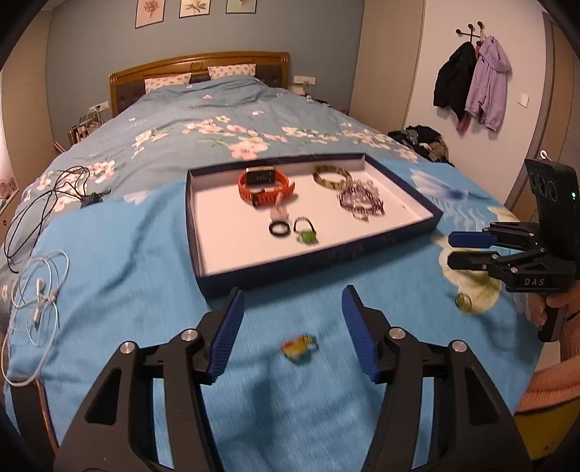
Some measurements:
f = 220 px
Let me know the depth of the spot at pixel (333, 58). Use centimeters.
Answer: 188.9
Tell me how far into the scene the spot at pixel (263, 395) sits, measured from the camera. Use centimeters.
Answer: 11.6
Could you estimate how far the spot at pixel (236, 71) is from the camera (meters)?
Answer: 1.522
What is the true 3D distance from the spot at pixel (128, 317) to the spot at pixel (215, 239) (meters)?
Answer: 0.118
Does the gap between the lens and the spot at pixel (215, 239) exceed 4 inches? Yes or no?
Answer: Yes
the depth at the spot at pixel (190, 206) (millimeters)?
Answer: 227
